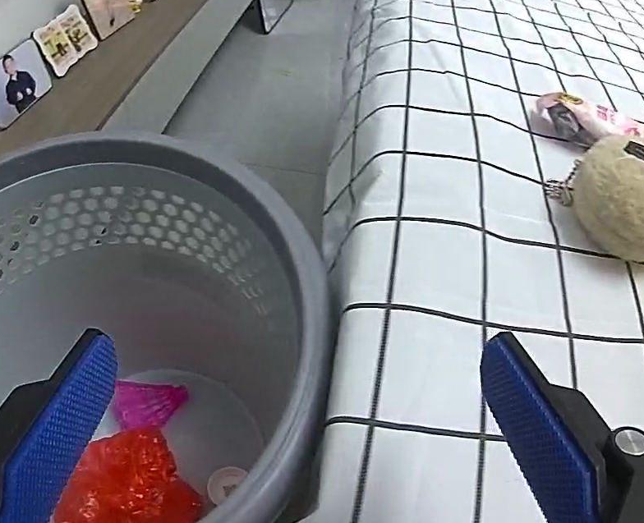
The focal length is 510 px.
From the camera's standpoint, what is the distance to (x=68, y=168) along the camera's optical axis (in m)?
0.29

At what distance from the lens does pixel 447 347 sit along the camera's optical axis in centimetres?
18.2

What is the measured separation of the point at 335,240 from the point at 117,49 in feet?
3.29

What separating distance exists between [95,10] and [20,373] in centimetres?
99.5

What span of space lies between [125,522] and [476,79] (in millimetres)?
382

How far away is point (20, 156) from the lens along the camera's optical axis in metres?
0.27

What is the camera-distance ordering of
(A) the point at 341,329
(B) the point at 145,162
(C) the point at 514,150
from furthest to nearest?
(B) the point at 145,162, (C) the point at 514,150, (A) the point at 341,329

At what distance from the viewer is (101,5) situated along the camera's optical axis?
1007 mm

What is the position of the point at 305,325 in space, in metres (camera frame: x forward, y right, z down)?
(0.209, -0.007, 0.027)

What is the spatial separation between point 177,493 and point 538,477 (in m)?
0.31

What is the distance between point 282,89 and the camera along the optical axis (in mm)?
1604

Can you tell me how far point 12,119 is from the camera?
0.81 m

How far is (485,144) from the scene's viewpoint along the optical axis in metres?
0.26

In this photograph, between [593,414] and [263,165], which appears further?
[263,165]

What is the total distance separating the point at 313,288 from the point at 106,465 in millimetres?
227

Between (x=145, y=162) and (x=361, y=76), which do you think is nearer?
(x=145, y=162)

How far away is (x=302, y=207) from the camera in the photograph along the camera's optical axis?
1.25 metres

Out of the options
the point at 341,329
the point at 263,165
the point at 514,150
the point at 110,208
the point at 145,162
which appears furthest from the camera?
the point at 263,165

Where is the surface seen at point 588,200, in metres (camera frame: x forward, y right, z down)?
(0.205, 0.121, -0.024)

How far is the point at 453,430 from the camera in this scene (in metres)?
0.16

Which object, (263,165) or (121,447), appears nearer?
(121,447)

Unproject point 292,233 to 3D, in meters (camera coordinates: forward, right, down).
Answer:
(0.242, -0.014, -0.013)

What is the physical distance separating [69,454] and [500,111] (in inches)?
11.15
